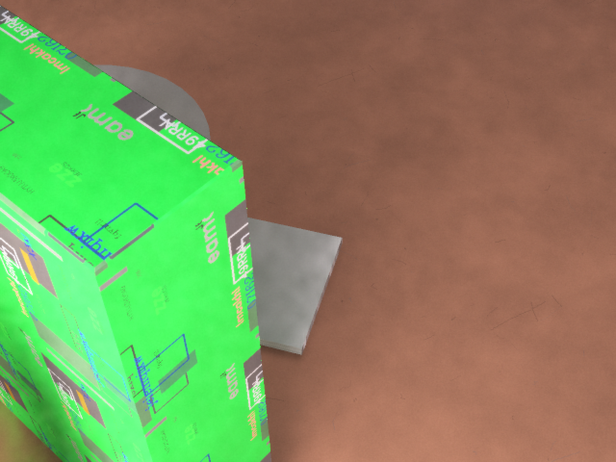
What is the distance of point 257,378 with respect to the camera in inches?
14.28

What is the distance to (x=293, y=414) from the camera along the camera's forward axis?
0.48 m

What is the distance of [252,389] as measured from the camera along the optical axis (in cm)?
36.4

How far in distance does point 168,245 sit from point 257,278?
0.27 meters

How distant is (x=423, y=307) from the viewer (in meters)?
0.53

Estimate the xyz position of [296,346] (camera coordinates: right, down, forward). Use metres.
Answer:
(-0.006, 0.064, 0.504)

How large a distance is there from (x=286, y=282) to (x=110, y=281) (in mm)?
283

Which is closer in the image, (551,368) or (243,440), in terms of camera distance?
(243,440)

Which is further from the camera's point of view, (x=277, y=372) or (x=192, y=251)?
(x=277, y=372)

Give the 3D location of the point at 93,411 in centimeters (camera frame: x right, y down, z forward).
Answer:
(-8.2, 6.9, 34.8)

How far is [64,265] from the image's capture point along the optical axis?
262mm

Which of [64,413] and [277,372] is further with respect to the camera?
[277,372]

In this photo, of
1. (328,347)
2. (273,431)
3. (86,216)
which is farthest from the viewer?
(328,347)

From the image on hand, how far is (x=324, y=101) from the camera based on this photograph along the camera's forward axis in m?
0.65

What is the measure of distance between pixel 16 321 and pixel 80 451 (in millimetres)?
96

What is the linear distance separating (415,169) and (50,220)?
0.38 m

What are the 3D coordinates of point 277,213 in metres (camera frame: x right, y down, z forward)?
(-0.019, -0.011, 0.579)

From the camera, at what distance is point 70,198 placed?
0.26 meters

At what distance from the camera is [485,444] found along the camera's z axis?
47.0 cm

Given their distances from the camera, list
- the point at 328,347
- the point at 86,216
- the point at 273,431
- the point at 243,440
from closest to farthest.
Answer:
1. the point at 86,216
2. the point at 243,440
3. the point at 273,431
4. the point at 328,347

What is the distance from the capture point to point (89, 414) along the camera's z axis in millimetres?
357

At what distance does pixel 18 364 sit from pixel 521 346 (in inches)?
10.65

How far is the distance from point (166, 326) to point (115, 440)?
3.38 inches
